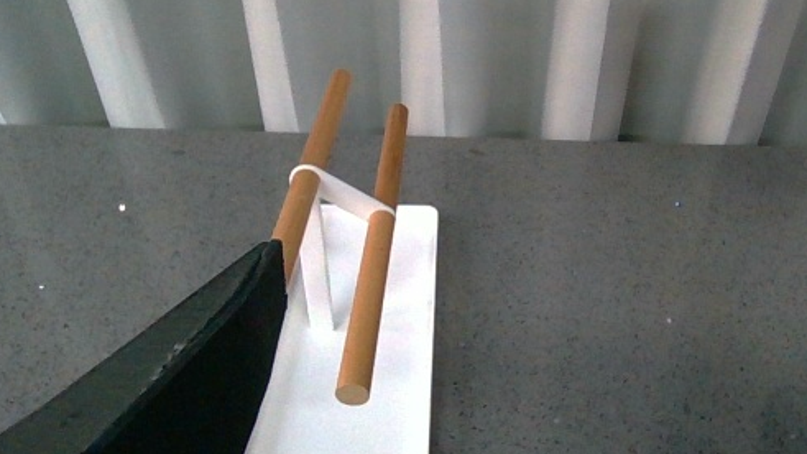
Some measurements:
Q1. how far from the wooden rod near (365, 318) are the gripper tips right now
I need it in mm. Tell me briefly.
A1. Roughly 219 mm.

